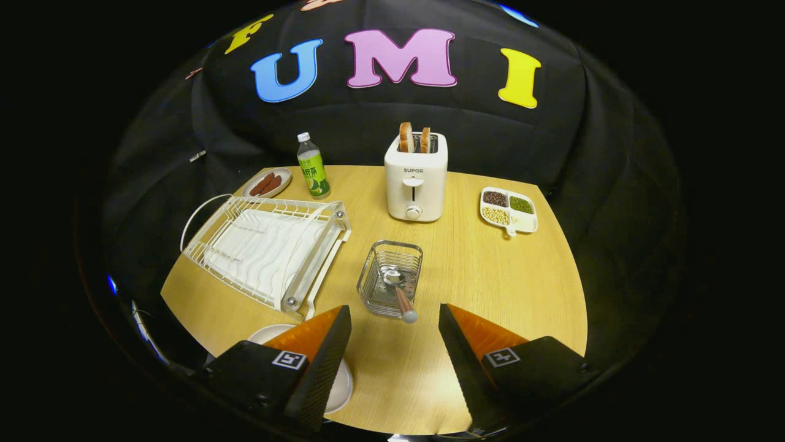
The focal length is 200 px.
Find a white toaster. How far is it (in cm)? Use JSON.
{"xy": [415, 170], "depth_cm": 33.7}
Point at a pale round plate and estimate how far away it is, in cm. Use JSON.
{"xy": [279, 170], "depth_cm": 64.4}
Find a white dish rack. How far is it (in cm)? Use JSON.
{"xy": [265, 244], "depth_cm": 38.8}
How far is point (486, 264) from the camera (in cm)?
34.1
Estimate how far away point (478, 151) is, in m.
0.626
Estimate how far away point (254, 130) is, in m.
0.596
